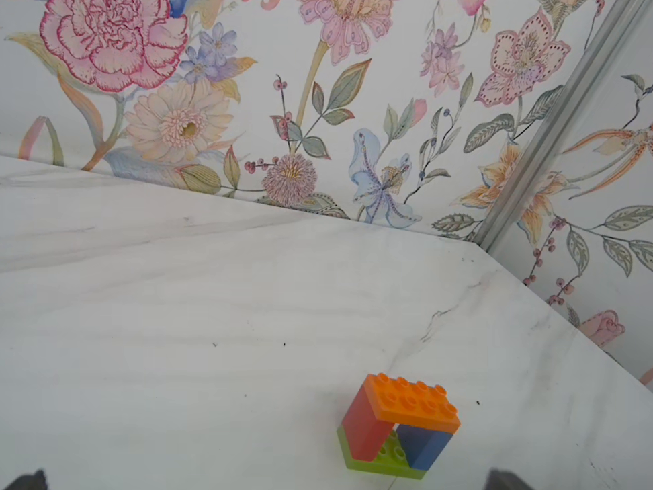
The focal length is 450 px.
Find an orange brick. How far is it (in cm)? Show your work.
Location: (410, 404)
Edges: (367, 394), (456, 412)
Apparent size = √((456 - 367)² + (412 - 394)²) = 91 px
Physical size ≈ 6.5 cm
Depth = focal length · physical size / apparent size = 450 · 6.5 / 91 = 32.1 cm
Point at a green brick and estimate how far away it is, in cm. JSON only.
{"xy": [392, 460], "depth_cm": 32.7}
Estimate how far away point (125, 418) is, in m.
0.291
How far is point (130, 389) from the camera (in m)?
0.311
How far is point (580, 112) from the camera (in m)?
0.804
